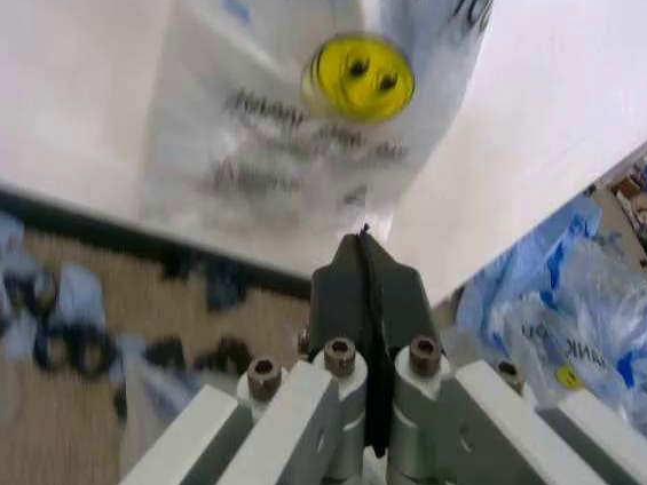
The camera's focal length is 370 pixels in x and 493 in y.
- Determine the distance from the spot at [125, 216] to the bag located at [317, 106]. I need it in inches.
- 11.3in
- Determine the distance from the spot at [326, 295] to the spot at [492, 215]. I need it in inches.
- 22.9in
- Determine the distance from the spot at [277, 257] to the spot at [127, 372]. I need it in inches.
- 9.6in
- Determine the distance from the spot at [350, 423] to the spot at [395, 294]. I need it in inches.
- 1.3in
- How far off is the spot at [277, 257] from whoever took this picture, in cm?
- 60.6cm
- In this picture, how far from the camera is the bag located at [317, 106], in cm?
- 34.4cm
